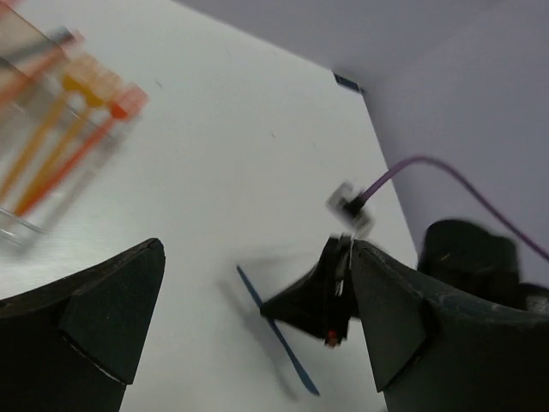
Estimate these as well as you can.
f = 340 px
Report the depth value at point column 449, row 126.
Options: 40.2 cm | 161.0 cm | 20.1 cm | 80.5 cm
80.5 cm
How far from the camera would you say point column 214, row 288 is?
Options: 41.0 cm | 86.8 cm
41.0 cm
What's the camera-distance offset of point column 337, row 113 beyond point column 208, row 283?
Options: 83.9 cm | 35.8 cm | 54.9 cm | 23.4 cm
35.8 cm
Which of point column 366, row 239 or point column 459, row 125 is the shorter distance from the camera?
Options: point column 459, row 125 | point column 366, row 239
point column 366, row 239
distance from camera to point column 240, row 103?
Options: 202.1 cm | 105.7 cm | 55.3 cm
55.3 cm
